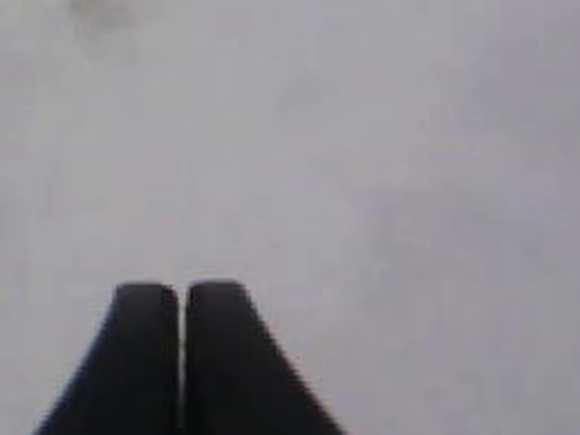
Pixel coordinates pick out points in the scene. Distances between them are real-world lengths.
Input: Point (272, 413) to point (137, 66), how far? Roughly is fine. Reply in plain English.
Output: The vector from point (272, 413) to point (137, 66) has a length of 18cm.
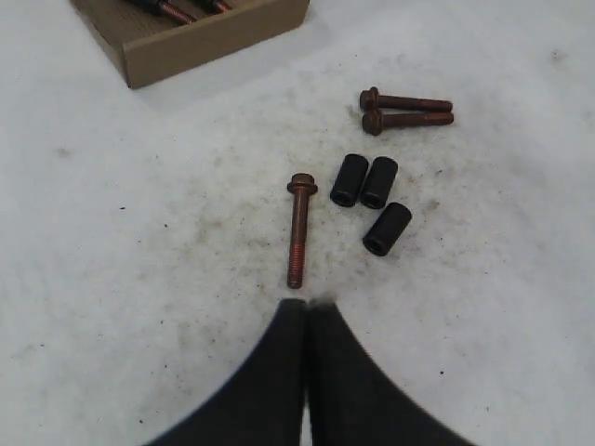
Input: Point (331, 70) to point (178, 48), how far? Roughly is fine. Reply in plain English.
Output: The vector from point (331, 70) to point (178, 48) has a length of 12cm.
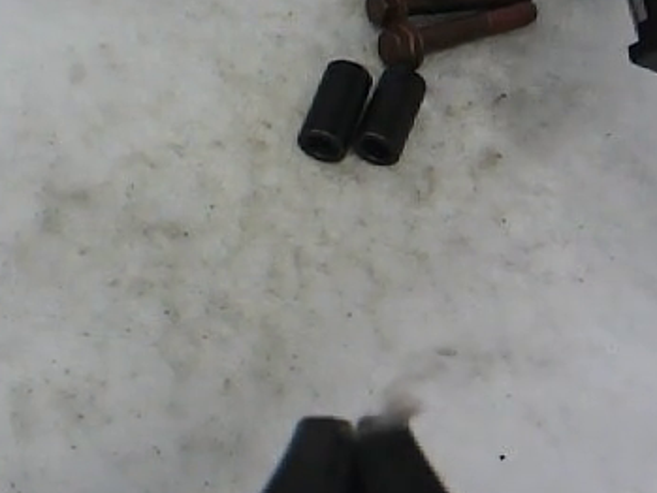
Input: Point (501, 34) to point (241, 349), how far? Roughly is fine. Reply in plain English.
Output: The vector from point (501, 34) to point (241, 349) has a length of 17cm.
